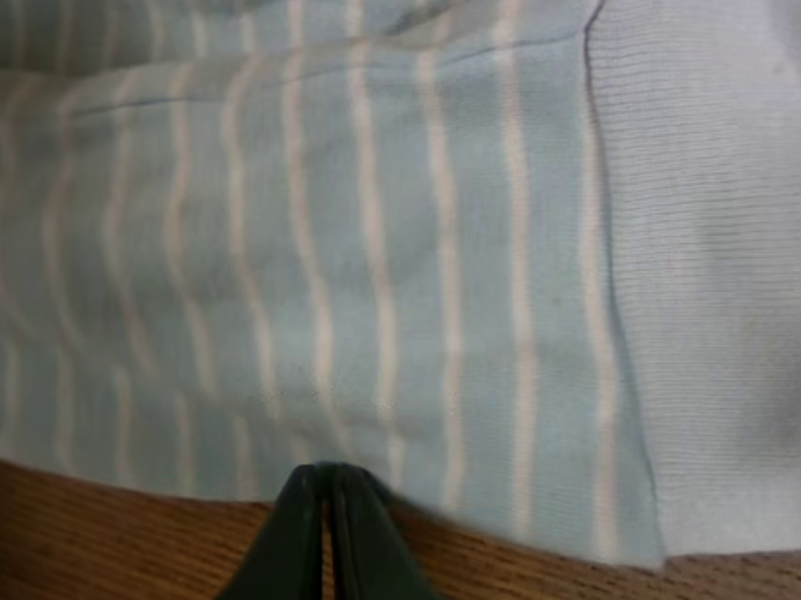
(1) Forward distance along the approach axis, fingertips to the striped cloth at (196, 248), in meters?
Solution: 0.022
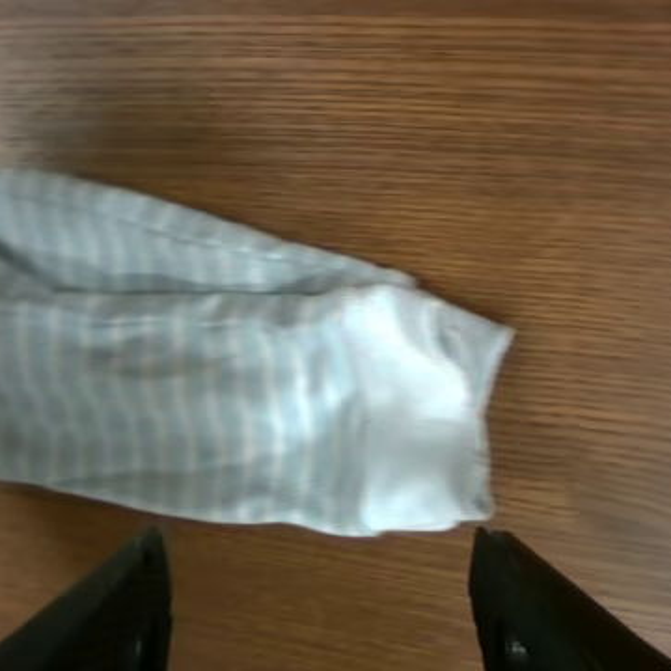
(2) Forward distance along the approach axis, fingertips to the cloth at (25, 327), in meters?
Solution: 0.124
